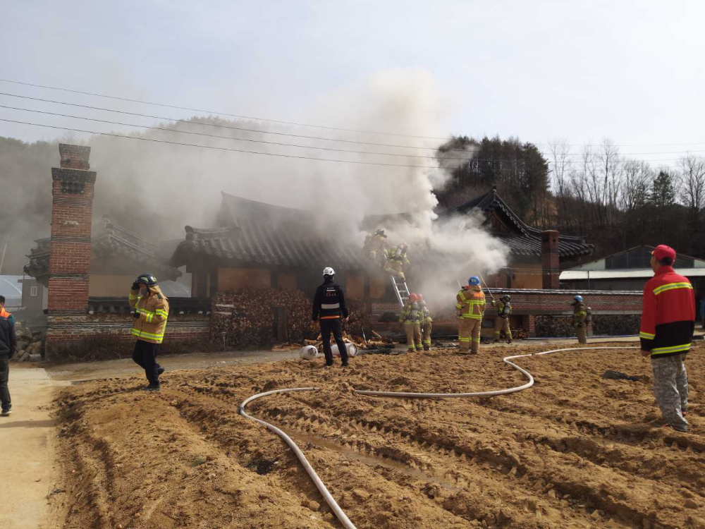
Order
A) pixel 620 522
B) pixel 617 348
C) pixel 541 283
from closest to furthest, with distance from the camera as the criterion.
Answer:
pixel 620 522, pixel 617 348, pixel 541 283

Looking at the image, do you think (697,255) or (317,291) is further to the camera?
(697,255)

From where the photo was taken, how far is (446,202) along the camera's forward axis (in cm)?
3794

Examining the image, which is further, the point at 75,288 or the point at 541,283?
the point at 541,283

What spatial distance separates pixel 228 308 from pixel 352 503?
11827mm

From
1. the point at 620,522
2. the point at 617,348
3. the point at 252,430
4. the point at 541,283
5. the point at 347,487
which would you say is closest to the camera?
the point at 620,522

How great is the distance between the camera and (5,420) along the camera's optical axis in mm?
6180

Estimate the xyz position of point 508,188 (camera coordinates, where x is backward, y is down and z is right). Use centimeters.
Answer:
(-4269, -667, 1375)

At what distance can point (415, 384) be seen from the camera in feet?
22.5

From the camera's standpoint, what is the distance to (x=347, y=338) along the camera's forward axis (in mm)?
14766

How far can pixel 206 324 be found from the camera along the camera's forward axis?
1417 cm

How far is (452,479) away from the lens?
3.56m

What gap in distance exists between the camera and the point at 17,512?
351 centimetres

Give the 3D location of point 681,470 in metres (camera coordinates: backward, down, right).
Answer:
(-3.51, 1.49, 2.38)

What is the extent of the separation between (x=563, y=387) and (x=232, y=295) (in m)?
10.2

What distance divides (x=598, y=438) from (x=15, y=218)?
47.5 meters

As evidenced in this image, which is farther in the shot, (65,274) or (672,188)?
(672,188)

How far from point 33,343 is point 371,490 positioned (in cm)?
1328

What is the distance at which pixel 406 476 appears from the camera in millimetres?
3641

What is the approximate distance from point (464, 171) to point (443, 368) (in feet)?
114

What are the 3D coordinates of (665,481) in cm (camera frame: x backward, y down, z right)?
(-339, 152, 219)

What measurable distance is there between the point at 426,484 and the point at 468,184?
1541 inches

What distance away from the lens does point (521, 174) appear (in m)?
44.3
